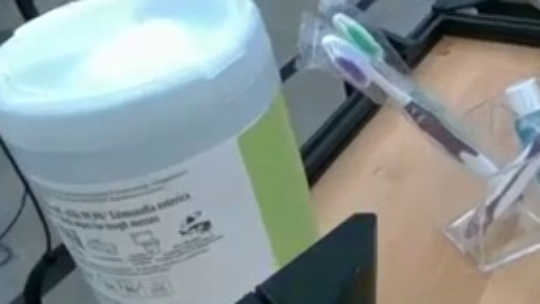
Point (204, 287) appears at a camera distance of 26.1 cm.
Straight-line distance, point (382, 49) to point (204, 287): 14.5 cm.
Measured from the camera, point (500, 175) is 36.6 cm away.
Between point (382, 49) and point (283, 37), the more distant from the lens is point (283, 37).
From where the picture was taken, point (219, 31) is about 23.7 cm away.
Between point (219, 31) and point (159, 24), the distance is 2.8 cm.
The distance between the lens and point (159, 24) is 25.1 cm.
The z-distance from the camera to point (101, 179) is 22.9 cm.
